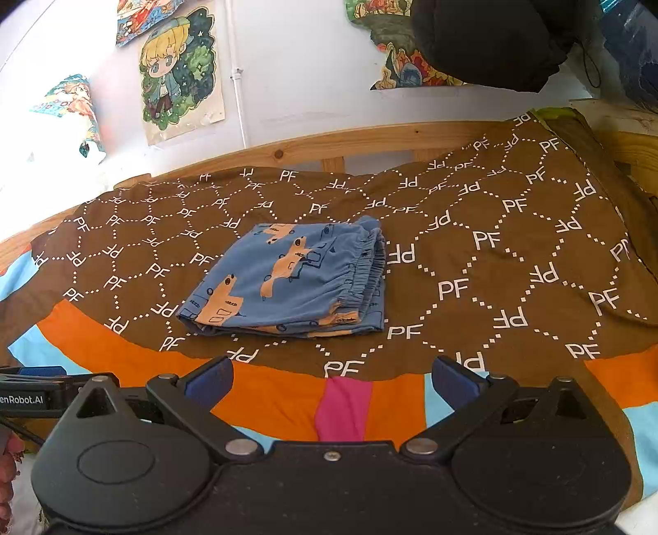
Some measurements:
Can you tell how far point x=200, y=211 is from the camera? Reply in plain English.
I'd estimate 53.2 cm.
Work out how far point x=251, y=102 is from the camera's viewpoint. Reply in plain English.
It's 60.9 cm away.
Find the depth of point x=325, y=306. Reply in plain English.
I'd say 28.9 cm.
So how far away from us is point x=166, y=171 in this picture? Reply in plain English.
70.9 cm from the camera.
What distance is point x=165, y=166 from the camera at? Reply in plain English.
About 70.2 cm.
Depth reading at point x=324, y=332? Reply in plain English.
That's 29.0 cm.
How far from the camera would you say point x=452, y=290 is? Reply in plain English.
It's roughly 29.4 cm from the lens.
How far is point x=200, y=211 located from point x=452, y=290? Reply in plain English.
approx 46.3 cm
